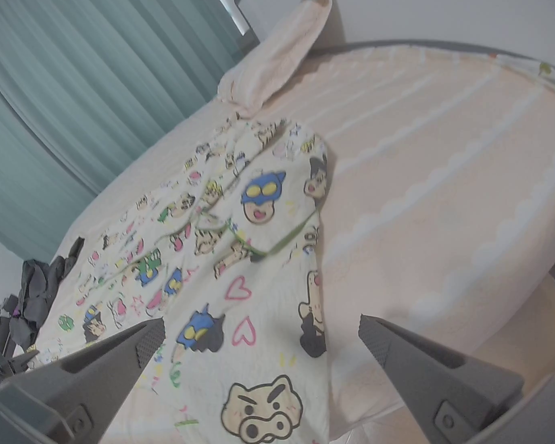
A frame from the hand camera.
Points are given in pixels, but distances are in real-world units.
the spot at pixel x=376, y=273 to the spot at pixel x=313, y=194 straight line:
95 mm
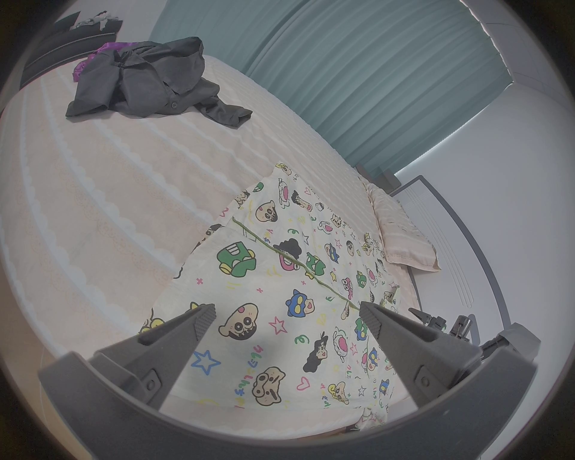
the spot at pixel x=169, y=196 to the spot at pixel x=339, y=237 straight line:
376 mm
